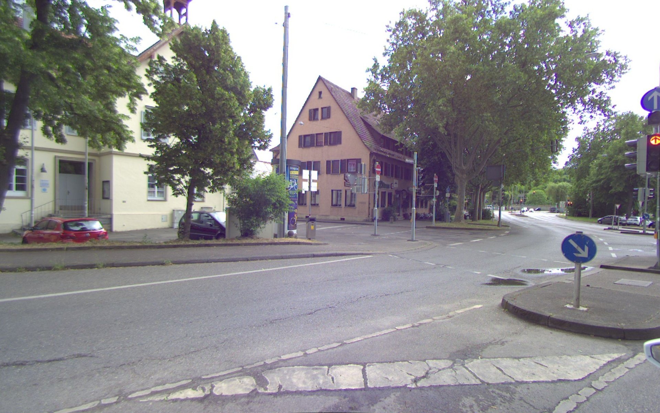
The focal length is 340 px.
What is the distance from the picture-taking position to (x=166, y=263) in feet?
25.9

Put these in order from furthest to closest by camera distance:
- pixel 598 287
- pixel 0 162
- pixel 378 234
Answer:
1. pixel 378 234
2. pixel 0 162
3. pixel 598 287

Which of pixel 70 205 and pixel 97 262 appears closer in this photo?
pixel 97 262

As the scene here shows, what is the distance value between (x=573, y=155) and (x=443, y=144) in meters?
61.7

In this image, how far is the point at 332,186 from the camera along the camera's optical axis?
3457 cm

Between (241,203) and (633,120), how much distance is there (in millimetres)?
71716

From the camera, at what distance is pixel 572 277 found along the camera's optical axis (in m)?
7.74

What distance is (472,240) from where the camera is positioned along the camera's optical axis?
53.5ft

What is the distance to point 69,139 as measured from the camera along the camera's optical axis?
67.7ft

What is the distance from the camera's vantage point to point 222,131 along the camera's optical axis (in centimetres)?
969

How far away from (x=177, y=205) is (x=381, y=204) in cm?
1974

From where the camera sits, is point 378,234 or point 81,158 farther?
point 81,158

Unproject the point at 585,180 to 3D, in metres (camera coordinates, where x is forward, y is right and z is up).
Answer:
(62.16, 46.57, 4.93)

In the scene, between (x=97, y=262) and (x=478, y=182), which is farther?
(x=478, y=182)

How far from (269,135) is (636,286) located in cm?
1035

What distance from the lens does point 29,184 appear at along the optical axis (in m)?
17.3

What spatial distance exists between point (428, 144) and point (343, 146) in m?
10.9

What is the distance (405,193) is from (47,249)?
36804 mm

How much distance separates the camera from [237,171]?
11509 mm

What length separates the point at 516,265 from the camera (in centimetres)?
931

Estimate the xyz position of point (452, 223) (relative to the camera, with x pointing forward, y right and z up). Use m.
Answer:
(26.18, 9.31, -1.10)

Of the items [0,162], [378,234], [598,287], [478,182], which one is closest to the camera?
[598,287]

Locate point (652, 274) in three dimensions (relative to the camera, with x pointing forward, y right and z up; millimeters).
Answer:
(7937, 7499, -1477)
